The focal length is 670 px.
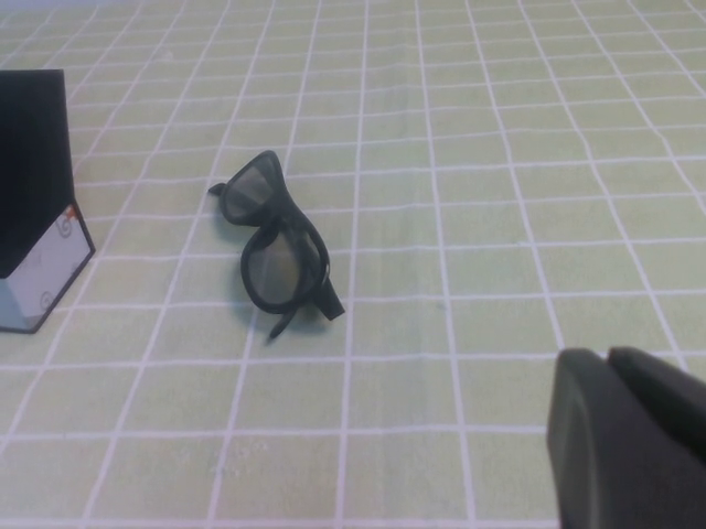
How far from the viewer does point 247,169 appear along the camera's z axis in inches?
16.57

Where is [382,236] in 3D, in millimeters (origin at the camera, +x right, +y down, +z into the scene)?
(18, -24, 384)

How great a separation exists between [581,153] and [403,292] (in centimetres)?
17.4

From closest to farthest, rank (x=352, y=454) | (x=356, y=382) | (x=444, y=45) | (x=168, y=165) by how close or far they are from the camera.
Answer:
(x=352, y=454), (x=356, y=382), (x=168, y=165), (x=444, y=45)

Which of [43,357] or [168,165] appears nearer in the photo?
[43,357]

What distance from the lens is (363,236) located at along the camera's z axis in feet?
1.264

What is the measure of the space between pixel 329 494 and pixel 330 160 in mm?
250

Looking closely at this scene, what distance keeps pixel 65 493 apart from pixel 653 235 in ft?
1.040

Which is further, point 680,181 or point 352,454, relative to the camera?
point 680,181

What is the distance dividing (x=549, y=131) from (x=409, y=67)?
146 mm

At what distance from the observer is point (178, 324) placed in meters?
0.340

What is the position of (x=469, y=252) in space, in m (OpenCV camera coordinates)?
(0.065, -0.014, 0.368)

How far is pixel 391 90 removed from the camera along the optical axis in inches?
20.51

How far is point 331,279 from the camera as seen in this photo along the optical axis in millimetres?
359

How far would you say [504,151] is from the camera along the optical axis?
0.444 meters

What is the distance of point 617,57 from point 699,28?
99mm

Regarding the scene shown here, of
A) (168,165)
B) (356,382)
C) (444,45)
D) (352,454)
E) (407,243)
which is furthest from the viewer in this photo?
(444,45)

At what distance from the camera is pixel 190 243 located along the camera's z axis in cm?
39.2

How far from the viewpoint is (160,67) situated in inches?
23.08

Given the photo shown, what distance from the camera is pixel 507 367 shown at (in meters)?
0.306

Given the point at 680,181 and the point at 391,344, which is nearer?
the point at 391,344

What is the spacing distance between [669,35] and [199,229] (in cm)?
42.7

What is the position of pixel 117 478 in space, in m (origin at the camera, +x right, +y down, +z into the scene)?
(-0.094, 0.081, 0.273)
